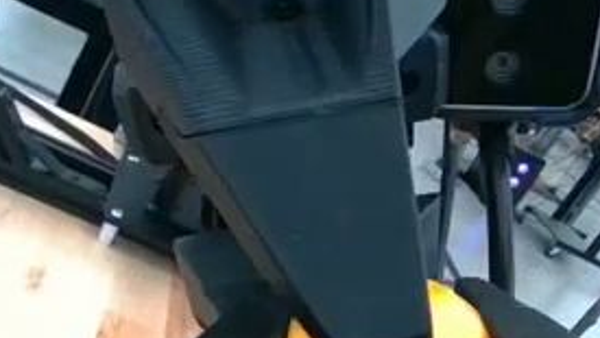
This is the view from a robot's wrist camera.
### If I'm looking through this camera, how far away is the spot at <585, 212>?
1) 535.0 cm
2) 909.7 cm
1) 535.0 cm

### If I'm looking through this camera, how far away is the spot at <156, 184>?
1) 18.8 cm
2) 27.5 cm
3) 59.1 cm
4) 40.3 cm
3) 59.1 cm

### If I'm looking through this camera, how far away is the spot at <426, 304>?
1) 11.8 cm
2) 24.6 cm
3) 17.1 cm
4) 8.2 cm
4) 8.2 cm

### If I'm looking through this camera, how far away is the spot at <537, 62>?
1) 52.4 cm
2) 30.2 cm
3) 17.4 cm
3) 17.4 cm

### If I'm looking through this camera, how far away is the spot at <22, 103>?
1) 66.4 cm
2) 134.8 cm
1) 66.4 cm

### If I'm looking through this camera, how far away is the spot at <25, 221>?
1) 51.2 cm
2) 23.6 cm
1) 51.2 cm

